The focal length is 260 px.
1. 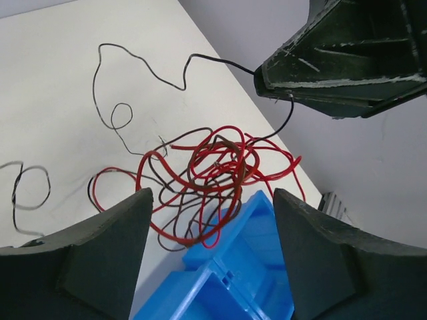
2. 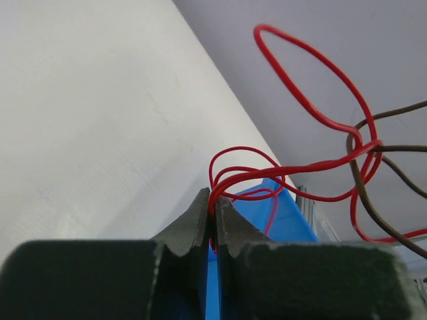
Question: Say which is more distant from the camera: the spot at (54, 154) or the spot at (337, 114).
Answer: That's the spot at (337, 114).

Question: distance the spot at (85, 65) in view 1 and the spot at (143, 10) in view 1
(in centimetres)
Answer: Somewhere around 20.7 centimetres.

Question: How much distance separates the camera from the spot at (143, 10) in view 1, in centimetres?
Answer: About 54.4 centimetres.

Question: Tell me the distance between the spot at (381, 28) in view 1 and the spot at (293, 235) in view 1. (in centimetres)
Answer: Close to 12.5 centimetres.

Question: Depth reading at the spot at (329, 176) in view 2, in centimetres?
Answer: It's roughly 80.3 centimetres from the lens.

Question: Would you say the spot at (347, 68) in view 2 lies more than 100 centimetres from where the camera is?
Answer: No.

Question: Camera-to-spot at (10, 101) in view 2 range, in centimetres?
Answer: I'd say 25.0 centimetres.

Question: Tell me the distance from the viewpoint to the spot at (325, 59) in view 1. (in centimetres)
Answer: About 13.2 centimetres from the camera.

